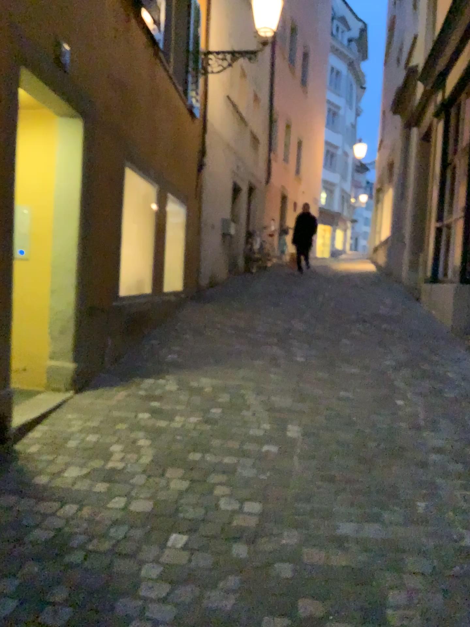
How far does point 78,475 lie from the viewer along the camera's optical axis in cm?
254

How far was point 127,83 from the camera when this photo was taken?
4.47 metres

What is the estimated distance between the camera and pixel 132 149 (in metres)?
4.72

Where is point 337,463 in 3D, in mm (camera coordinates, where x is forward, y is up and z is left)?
(2723, -807, -536)

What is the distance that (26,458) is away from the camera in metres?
2.71

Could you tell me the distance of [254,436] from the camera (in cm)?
305

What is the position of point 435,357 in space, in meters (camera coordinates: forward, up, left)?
(4.82, -0.47, -1.85)

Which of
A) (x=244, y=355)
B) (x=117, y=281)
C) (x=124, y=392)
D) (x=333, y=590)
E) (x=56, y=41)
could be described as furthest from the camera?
(x=244, y=355)

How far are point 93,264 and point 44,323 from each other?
0.65 meters

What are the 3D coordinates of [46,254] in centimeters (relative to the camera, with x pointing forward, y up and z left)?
(368, 36, 131)

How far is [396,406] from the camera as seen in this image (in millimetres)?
3516

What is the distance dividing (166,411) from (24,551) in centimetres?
153

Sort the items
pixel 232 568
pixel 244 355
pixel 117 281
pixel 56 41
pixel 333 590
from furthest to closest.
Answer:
1. pixel 244 355
2. pixel 117 281
3. pixel 56 41
4. pixel 232 568
5. pixel 333 590

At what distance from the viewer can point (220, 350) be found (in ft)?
16.2

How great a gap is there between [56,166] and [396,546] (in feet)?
10.8

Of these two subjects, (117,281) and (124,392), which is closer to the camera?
(124,392)

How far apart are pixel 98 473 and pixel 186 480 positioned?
17.2 inches

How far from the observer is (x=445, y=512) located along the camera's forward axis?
2266mm

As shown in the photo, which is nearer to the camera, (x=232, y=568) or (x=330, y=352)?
(x=232, y=568)

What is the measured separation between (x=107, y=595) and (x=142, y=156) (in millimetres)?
4022

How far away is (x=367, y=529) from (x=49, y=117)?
10.8 ft

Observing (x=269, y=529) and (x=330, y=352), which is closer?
(x=269, y=529)

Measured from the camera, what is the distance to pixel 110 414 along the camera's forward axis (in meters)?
3.38
